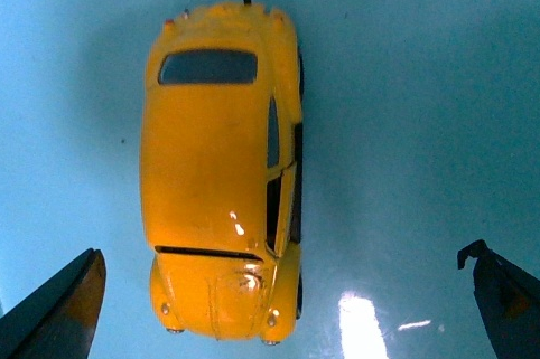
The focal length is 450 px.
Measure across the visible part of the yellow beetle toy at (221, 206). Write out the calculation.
Actual size ~ 9.7 cm
Endpoints: (221, 3), (221, 339)
Apparent size = 339 - 3 = 336 px
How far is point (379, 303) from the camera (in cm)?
15.2
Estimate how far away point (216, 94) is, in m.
0.11
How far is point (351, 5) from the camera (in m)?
0.14
